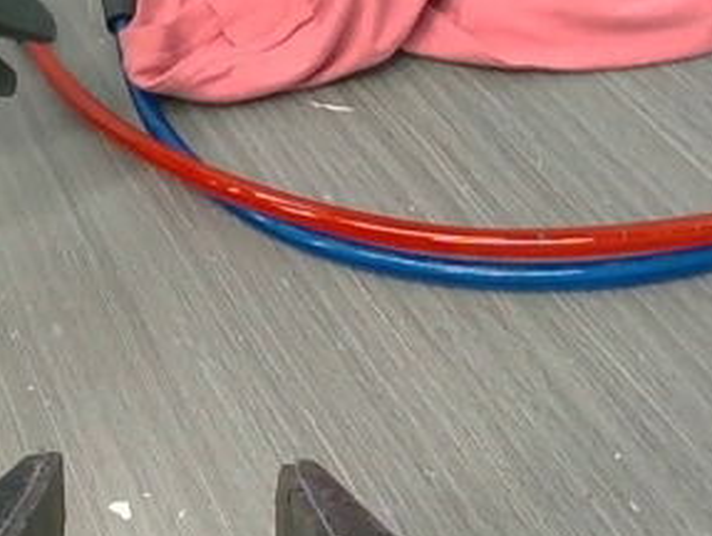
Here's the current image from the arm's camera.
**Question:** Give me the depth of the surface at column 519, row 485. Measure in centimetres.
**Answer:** About 39.3 cm.

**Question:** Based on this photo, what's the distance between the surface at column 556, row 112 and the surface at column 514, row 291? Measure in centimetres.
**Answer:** Around 10.8 cm, point to point.

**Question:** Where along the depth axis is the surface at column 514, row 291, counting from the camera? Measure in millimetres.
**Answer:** Looks like 447 mm.

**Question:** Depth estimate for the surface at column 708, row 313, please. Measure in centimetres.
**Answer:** Looks like 43.1 cm.

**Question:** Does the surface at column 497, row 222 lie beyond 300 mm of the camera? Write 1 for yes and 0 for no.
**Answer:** 1

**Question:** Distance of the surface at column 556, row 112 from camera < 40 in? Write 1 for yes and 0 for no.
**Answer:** 1

